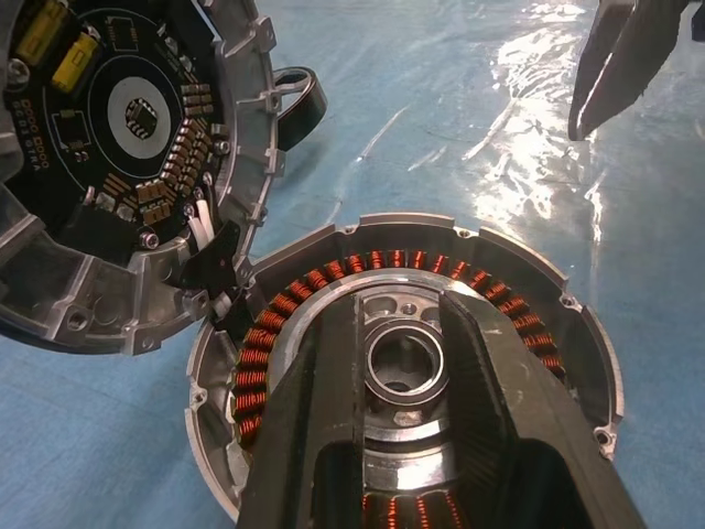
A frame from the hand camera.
Which object lies further away from the lens, the circuit board near (109, 121) or the motor housing near (398, 364)? Tell me briefly.
I think the motor housing.

Where along the depth axis is pixel (71, 117), counting from the camera, in cm? A rough figure will do. Tell me briefly.
Depth: 8 cm.

Is pixel (133, 162) less than 13 cm away from where the picture was taken? Yes or no?
Yes.

